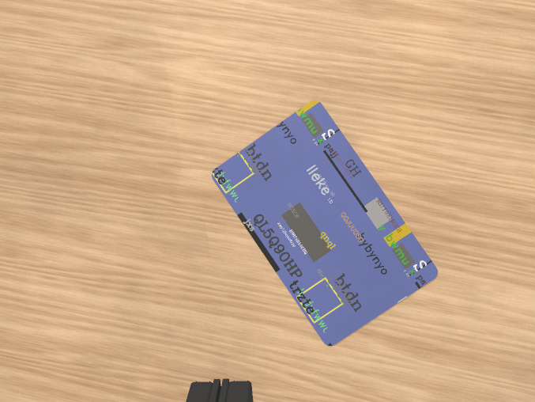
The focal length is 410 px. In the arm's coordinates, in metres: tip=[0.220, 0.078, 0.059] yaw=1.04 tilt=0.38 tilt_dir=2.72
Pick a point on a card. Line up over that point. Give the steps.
Card: at (324, 223)
Spot straight below the gripper: (251, 333)
Gap right in the image ~ 0.031 m
Gap up in the image ~ 0.044 m
Image right, in the arm's axes = (cos(yaw), sin(yaw)) = (cos(1.04), sin(1.04)) = (0.506, 0.862)
Image up, in the arm's axes = (-sin(yaw), cos(yaw)) = (-0.862, 0.506)
Move = gap right * image right + gap up * image up = 0.031 * (0.506, 0.862) + 0.044 * (-0.862, 0.506) = (-0.022, 0.049) m
Target = tip + move = (0.220, 0.078) + (-0.022, 0.049) = (0.198, 0.127) m
Length of the move = sqrt((-0.022)**2 + 0.049**2) = 0.054 m
Already lined up (within 0.02 m)? 0.054 >= 0.02, so no
